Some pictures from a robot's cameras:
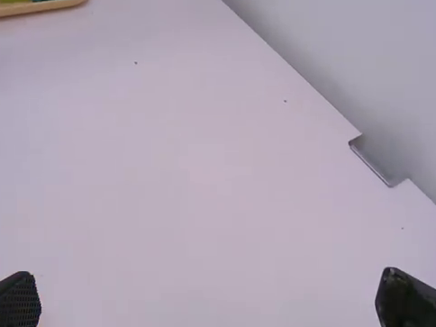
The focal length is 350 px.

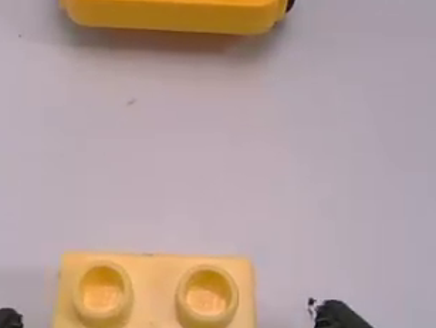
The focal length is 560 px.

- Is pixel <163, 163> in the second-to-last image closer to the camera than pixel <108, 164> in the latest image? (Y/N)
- N
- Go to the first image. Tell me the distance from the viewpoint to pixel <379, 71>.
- 389 mm
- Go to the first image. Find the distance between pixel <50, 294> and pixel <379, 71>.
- 378 mm
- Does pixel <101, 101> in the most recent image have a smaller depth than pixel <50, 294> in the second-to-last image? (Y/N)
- Y
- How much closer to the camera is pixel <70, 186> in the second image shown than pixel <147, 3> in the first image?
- 349 mm
